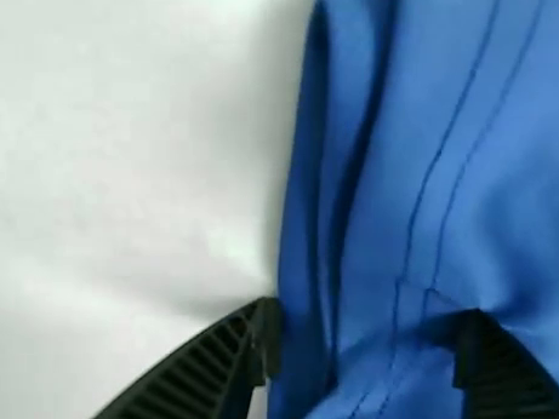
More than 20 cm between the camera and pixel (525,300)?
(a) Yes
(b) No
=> b
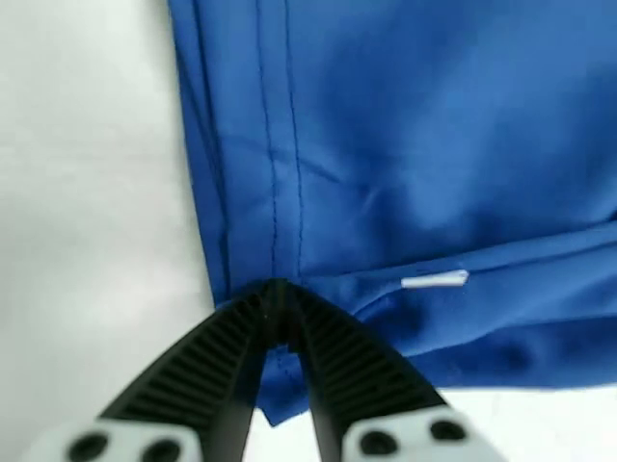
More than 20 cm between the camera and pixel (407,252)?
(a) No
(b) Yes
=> a
